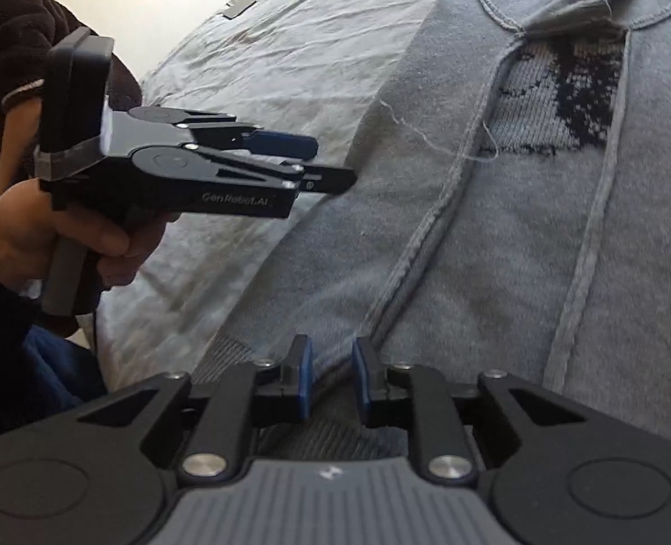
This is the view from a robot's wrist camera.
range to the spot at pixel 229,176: 212 mm
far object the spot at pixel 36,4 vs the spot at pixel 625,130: The spot at pixel 36,4
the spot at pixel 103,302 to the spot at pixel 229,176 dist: 239 mm
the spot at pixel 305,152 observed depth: 299 mm
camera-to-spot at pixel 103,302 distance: 361 mm
